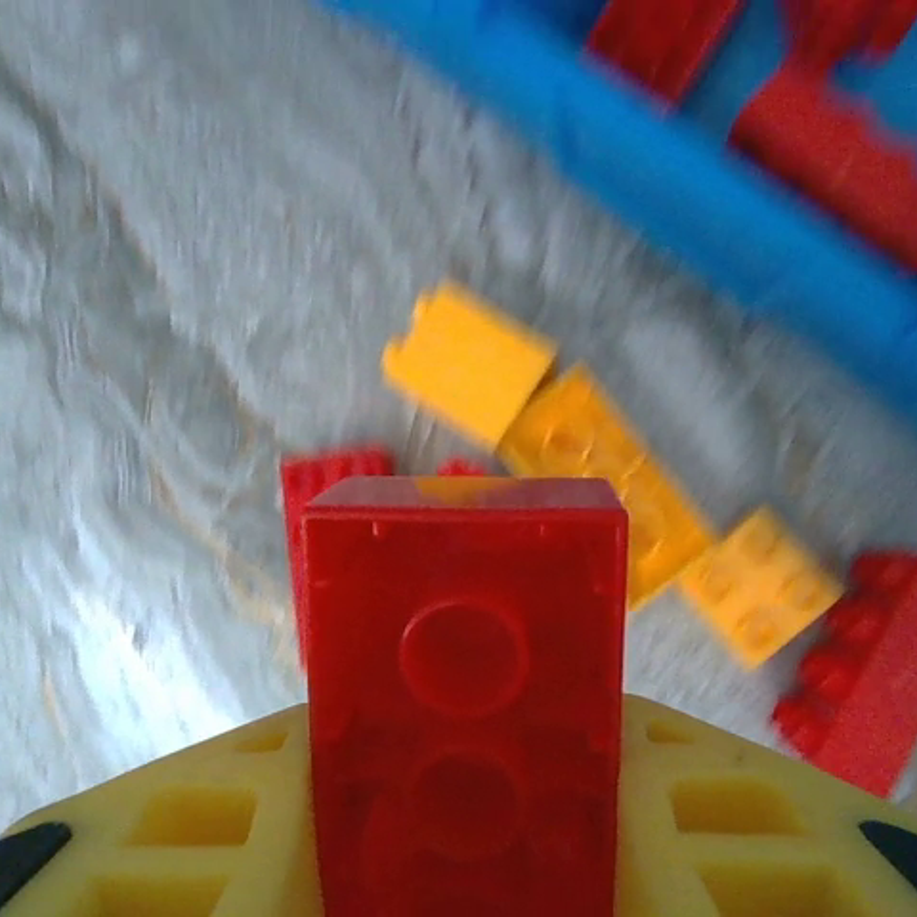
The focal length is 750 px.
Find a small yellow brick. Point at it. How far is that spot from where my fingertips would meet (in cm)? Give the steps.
Where the fingertips would meet: at (463, 741), depth ~ 9.3 cm
Small yellow brick: at (761, 591), depth ~ 20.2 cm
Ahead = object depth - fingertip depth = 20.2 - 9.3 = 10.9 cm
Right of the fingertips ~ 8.2 cm
Down from the fingertips ~ 0.0 cm
Straight-line distance = sqrt(ahead**2 + right**2 + down**2) = sqrt(10.9**2 + 8.2**2 + 0.0**2) = 13.6 cm
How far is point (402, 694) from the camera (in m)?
0.065
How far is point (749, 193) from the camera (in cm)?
17.6
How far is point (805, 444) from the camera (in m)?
0.222
